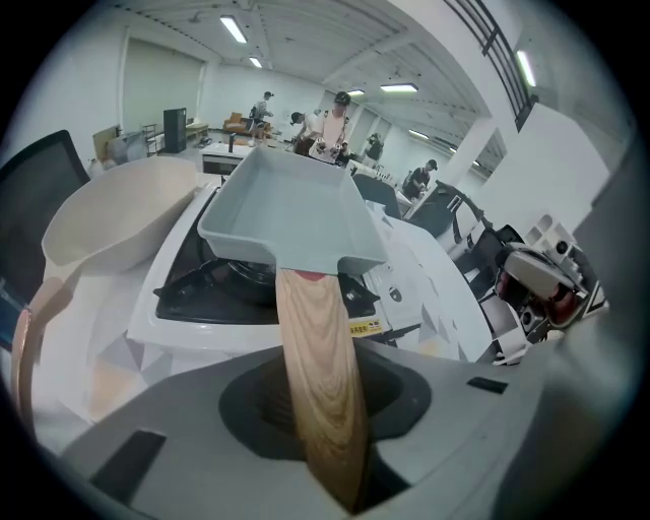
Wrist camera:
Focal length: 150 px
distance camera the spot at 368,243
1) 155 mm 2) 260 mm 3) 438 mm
1) 155 mm
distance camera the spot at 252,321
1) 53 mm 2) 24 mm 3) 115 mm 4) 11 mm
3) 115 mm
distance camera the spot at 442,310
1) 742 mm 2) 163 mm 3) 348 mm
3) 348 mm
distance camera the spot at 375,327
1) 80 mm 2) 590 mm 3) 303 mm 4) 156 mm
4) 156 mm
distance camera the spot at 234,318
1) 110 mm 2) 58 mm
1) 110 mm
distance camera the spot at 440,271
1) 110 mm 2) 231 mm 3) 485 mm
3) 485 mm
